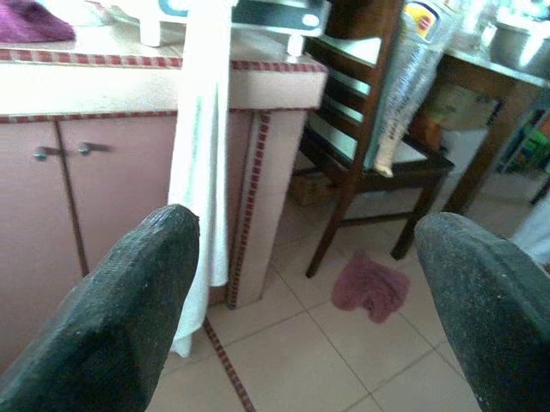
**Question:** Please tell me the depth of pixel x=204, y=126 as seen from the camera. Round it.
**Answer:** Roughly 21 inches

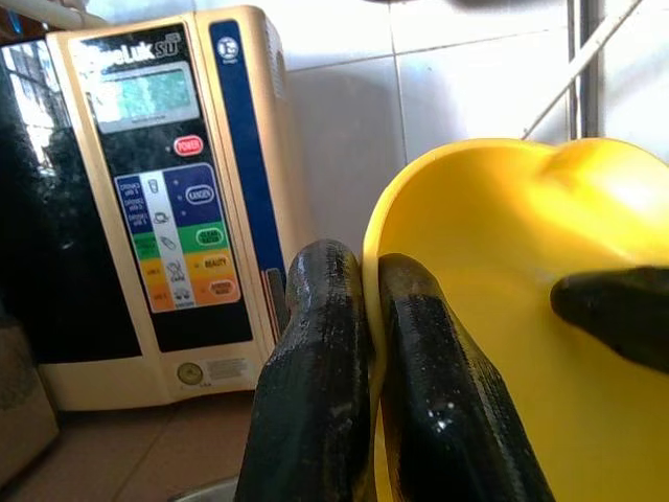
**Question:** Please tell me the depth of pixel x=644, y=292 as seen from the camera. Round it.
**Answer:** Roughly 5 inches

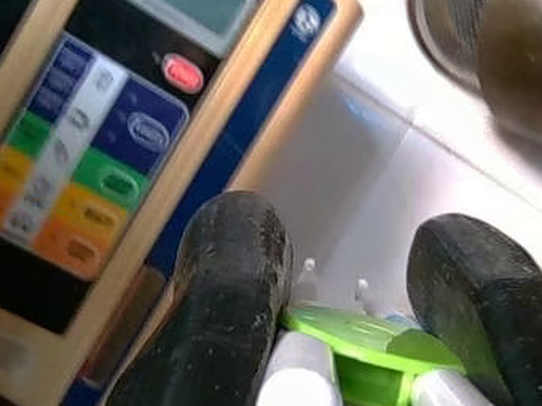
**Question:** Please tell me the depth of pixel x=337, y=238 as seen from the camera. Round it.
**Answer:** Roughly 20 inches

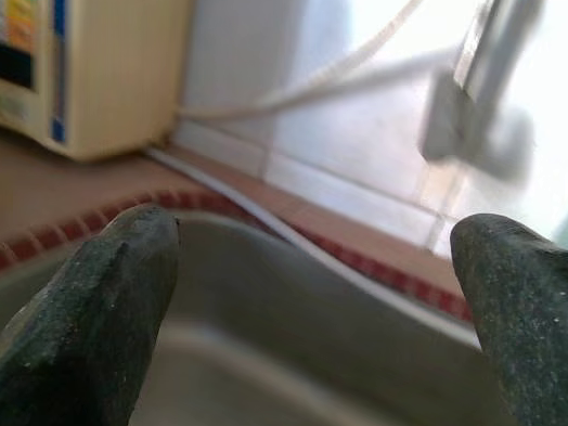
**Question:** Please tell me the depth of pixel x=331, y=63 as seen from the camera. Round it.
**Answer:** Roughly 16 inches

